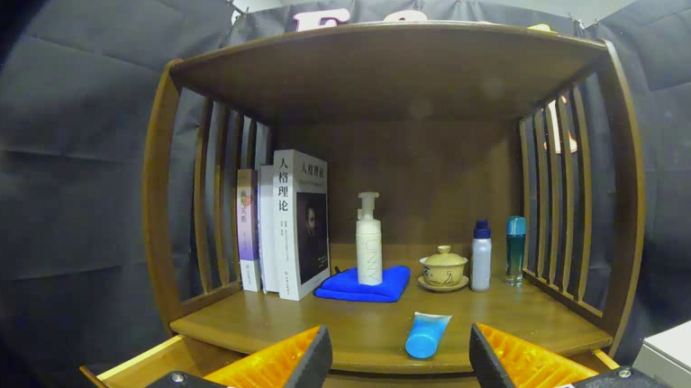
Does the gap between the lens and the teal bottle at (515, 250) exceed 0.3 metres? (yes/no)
Yes
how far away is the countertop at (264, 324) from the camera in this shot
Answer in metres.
0.35 metres
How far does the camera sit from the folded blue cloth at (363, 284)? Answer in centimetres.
45 centimetres
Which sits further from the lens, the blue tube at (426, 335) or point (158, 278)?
Point (158, 278)
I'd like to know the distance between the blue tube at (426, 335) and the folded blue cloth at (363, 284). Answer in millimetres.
211 millimetres
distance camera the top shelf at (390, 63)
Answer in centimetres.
34 centimetres
